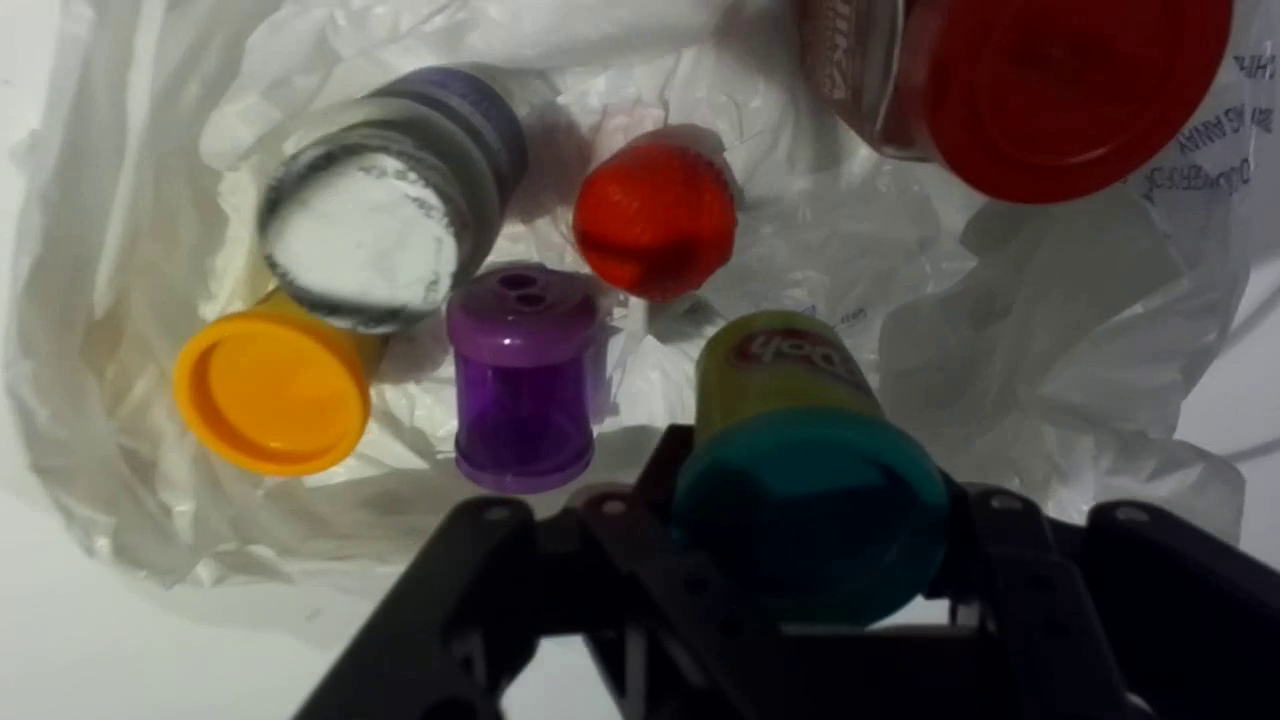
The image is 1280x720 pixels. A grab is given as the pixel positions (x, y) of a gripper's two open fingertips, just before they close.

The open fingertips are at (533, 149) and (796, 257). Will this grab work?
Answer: No

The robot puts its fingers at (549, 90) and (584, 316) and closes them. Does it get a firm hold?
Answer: No

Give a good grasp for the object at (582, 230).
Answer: [[640, 68], [676, 317]]

